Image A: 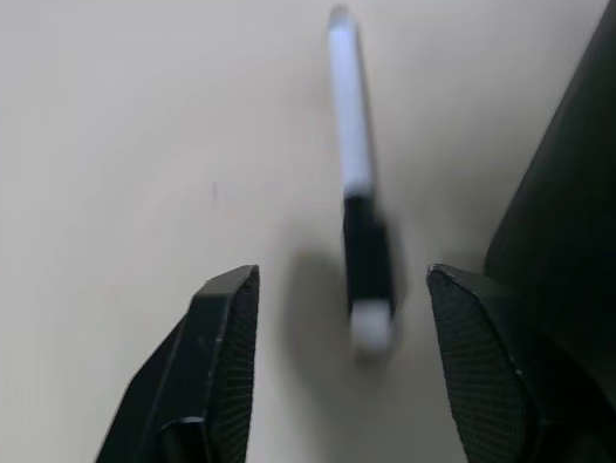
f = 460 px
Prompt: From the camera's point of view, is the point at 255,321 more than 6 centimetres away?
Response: Yes

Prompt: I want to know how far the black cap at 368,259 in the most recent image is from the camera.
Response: Approximately 11.8 centimetres.

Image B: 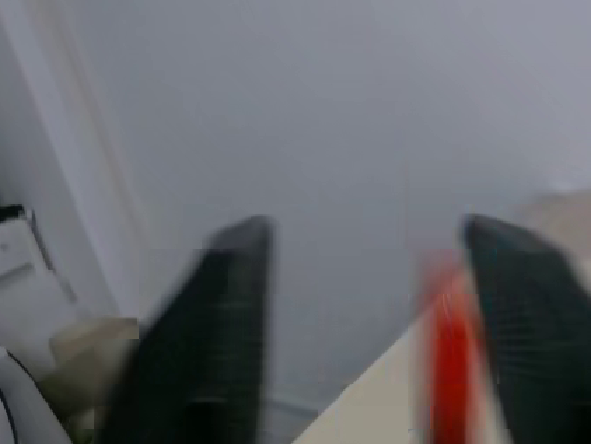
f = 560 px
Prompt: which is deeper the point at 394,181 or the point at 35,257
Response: The point at 35,257.

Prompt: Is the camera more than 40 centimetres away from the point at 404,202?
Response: Yes

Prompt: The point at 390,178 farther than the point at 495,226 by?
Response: Roughly 74.2 centimetres.

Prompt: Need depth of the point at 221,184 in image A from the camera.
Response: 14.0 centimetres, roughly.

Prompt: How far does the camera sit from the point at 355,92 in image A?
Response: That's 14.1 centimetres.

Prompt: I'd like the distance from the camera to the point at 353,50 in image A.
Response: It's 14.8 centimetres away.

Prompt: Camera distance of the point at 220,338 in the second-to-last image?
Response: I'd estimate 6.9 centimetres.

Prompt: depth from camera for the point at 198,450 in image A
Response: About 6.0 centimetres from the camera.

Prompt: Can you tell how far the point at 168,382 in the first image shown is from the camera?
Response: 6.4 centimetres, roughly.

